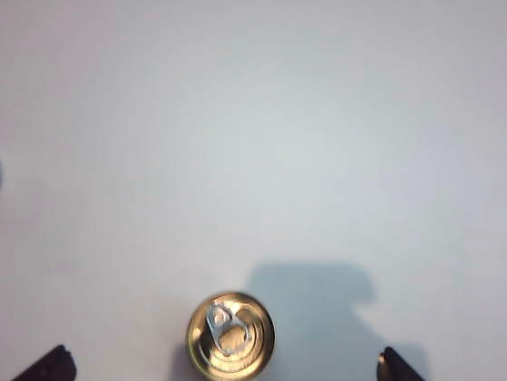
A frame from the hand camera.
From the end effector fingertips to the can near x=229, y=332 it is 6.4 inches.
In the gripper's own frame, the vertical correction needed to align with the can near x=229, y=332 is 4.6 inches down.
